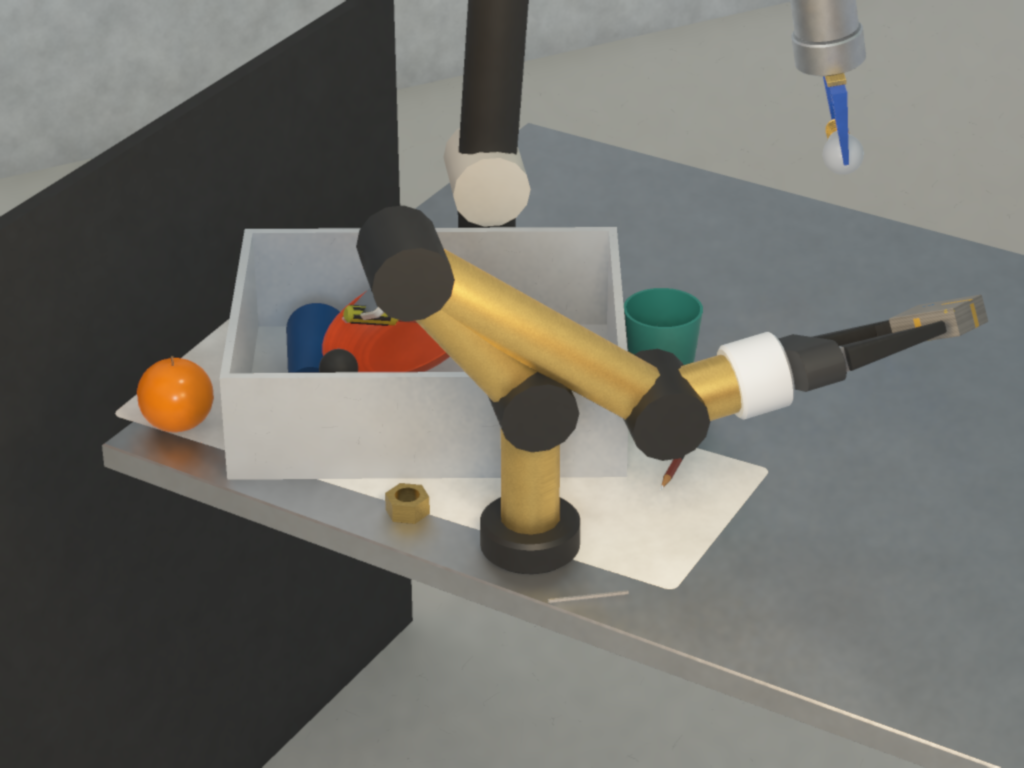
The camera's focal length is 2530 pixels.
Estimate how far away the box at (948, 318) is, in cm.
237.0
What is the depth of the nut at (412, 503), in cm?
247.2
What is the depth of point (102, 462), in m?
2.960
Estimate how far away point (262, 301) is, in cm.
275.9
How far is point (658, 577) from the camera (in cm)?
239.2
